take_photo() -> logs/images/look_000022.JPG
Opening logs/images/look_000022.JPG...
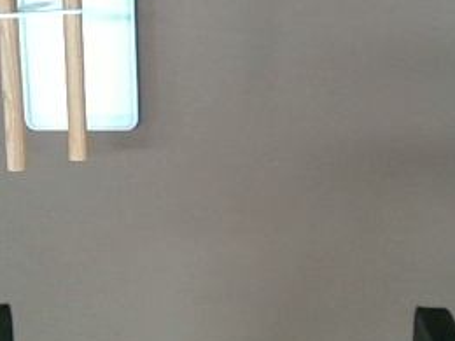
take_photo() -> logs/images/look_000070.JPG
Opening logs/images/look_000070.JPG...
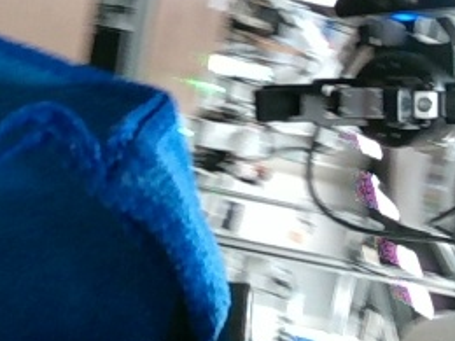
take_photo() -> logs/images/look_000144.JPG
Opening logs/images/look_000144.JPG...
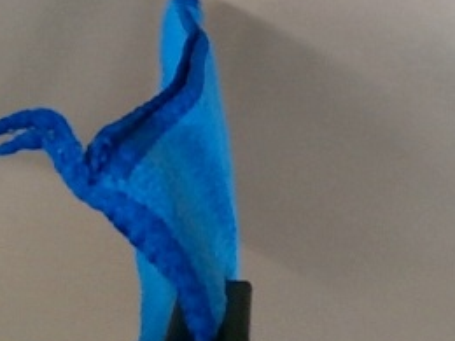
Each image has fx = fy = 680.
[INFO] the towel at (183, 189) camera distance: 141 mm
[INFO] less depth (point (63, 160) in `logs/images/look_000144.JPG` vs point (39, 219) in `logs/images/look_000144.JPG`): Point (63, 160) in `logs/images/look_000144.JPG`
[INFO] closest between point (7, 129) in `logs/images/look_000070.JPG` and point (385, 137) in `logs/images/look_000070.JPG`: Point (7, 129) in `logs/images/look_000070.JPG`
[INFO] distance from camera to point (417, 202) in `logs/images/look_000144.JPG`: 482 mm
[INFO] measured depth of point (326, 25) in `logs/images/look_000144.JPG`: 430 mm
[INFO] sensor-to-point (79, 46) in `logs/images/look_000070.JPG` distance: 1374 mm
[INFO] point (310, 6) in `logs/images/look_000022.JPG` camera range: 608 mm
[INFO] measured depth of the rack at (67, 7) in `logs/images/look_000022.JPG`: 511 mm
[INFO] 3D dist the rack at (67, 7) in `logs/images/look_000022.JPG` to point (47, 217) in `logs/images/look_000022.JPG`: 245 mm
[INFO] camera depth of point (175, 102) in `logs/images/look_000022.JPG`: 640 mm
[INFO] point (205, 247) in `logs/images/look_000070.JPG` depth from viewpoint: 136 mm
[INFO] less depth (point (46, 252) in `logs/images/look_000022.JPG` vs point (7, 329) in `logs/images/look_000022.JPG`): Point (7, 329) in `logs/images/look_000022.JPG`
